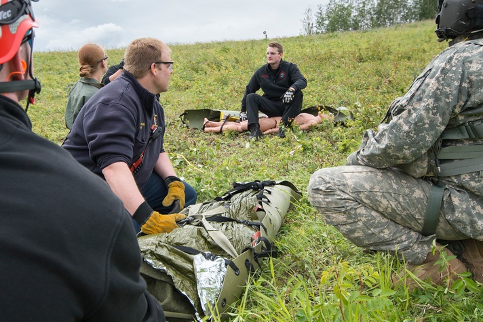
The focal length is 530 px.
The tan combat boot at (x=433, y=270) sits 1.439 meters from the camera.
